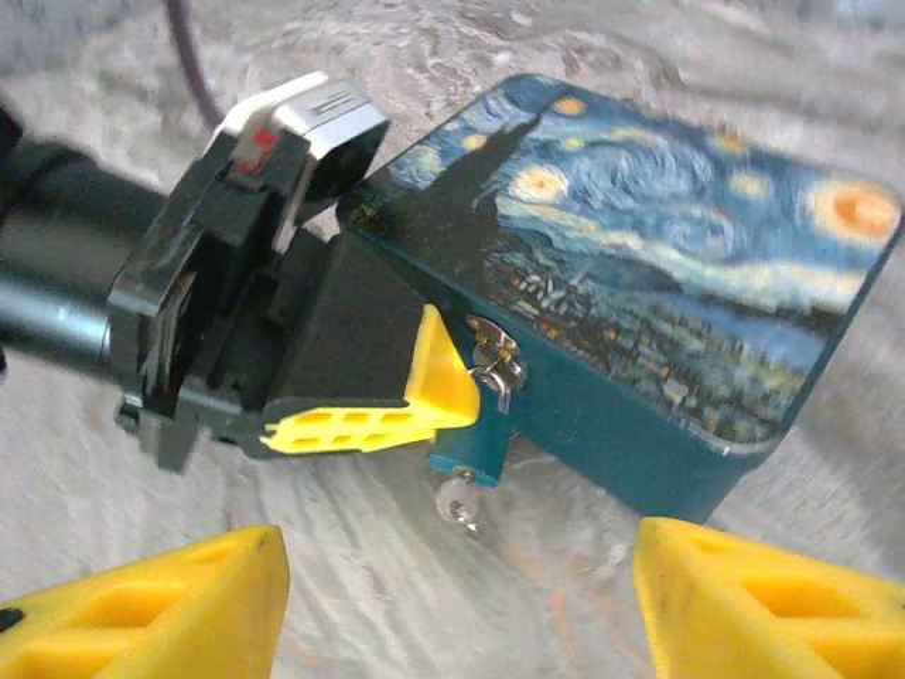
Query: fingers to the metal hasp at (x=495, y=357) how far
Measure in centimetres. Use a full sentence.
Result: The metal hasp at (x=495, y=357) sits 10.3 centimetres from the gripper's fingertips.
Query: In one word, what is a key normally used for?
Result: Unlocking
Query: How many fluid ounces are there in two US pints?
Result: There are 32 US fluid ounces in two US pints.
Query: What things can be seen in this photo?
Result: A box with a painted lid, a lock with a key in it, a black robot arm with a yellow-tipped gripper, and two yellow fingertips in the foreground are on or above a grey surface.
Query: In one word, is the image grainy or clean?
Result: Grainy
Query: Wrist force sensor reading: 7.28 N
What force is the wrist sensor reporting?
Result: The wrist sensor is reporting a force of 7.28 N.
Query: What's the along-axis gap between the gripper tips and the box at (x=663, y=283)? Measure in centimetres. Use a full sentence.
Result: Along the gripper's pointing direction, the box at (x=663, y=283) lies ahead of the fingertips by 9.9 centimetres.
Query: What planar move lines the claw up with the box at (x=663, y=283), no forward motion? Measure in centimetres. Use a full sentence.
Result: In the wrist camera view, aligning the jaws with the box at (x=663, y=283) takes a move of 6.7 centimetres to the right and 1.3 centimetres up.
